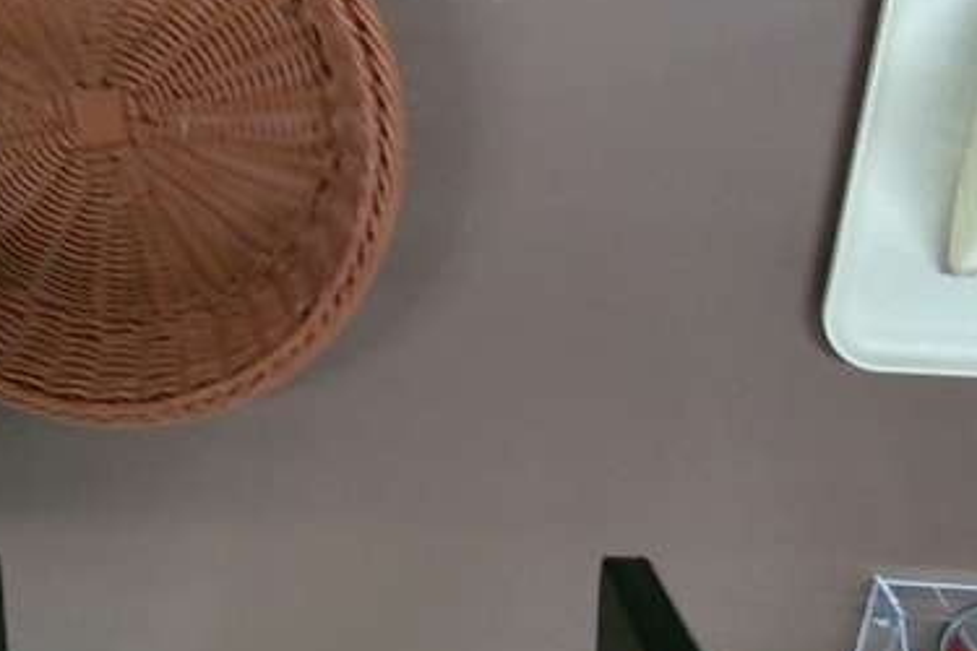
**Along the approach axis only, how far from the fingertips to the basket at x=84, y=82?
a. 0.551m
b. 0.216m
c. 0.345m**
c

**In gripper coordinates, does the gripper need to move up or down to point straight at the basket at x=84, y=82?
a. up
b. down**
a

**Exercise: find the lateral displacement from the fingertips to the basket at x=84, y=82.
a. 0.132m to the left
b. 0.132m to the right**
a

